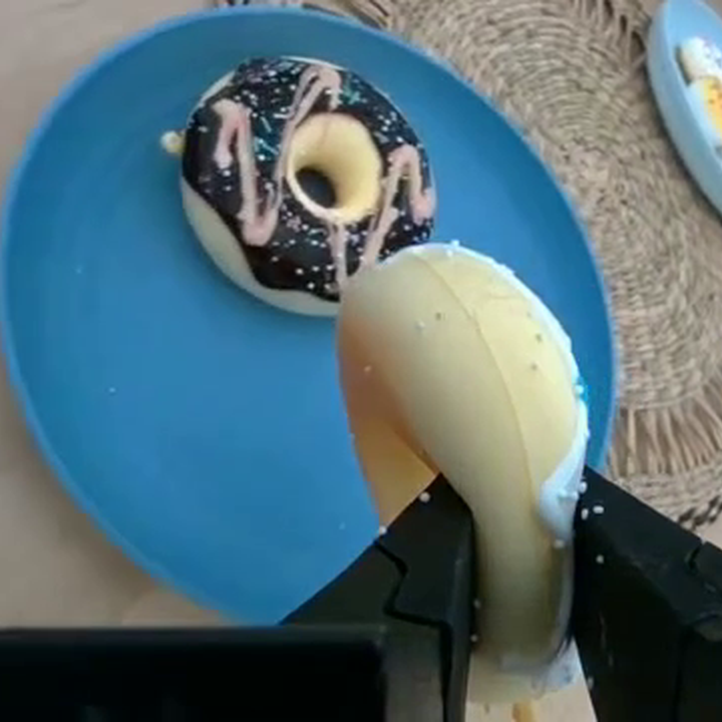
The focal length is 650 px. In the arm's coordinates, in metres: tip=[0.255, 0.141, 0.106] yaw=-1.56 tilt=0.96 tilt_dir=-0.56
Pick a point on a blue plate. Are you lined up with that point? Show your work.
Blue plate: pixel (173, 380)
Going straight down, the gripper lands at: (289, 544)
Offset right in the picture ≈ -0.036 m
Offset up in the picture ≈ 0.040 m
Picture right, in the arm's axes = (cos(yaw), sin(yaw)) = (cos(-1.56), sin(-1.56)) = (0.011, -1.000)
Picture up, in the arm's axes = (-sin(yaw), cos(yaw)) = (1.000, 0.011)
Move = offset right · picture right + offset up · picture up = -0.036 · (0.011, -1.000) + 0.040 · (1.000, 0.011) = (0.040, 0.036) m
Goal = tip + move = (0.255, 0.141) + (0.040, 0.036) = (0.295, 0.177) m
Distance to move = √(0.040² + 0.036²) = 0.054 m
Lined up (within 0.02 m)? 0.054 ≥ 0.02, so no
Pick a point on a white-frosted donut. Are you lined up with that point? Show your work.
White-frosted donut: pixel (464, 390)
Going straight down, the gripper lands at: (289, 544)
Offset right in the picture ≈ -0.022 m, after correcting for the viewing angle (in raw pixels, the point is right of the landing spot)
Offset up in the picture ≈ 0.006 m
Picture right, in the arm's axes = (cos(yaw), sin(yaw)) = (cos(-1.56), sin(-1.56)) = (0.011, -1.000)
Picture up, in the arm's axes = (-sin(yaw), cos(yaw)) = (1.000, 0.011)
Move = offset right · picture right + offset up · picture up = -0.022 · (0.011, -1.000) + 0.006 · (1.000, 0.011) = (0.006, 0.022) m
Goal = tip + move = (0.255, 0.141) + (0.006, 0.022) = (0.261, 0.163) m
Distance to move = √(0.006² + 0.022²) = 0.023 m
Lined up (within 0.02 m)? 0.023 ≥ 0.02, so no
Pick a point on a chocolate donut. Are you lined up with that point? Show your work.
Chocolate donut: pixel (293, 119)
Going straight down, the gripper lands at: (289, 544)
Offset right in the picture ≈ -0.022 m
Offset up in the picture ≈ 0.119 m
Picture right, in the arm's axes = (cos(yaw), sin(yaw)) = (cos(-1.56), sin(-1.56)) = (0.011, -1.000)
Picture up, in the arm's axes = (-sin(yaw), cos(yaw)) = (1.000, 0.011)
Move = offset right · picture right + offset up · picture up = -0.022 · (0.011, -1.000) + 0.119 · (1.000, 0.011) = (0.119, 0.023) m
Goal = tip + move = (0.255, 0.141) + (0.119, 0.023) = (0.374, 0.164) m
Distance to move = √(0.119² + 0.023²) = 0.121 m
Lined up (within 0.02 m)? 0.121 ≥ 0.02, so no
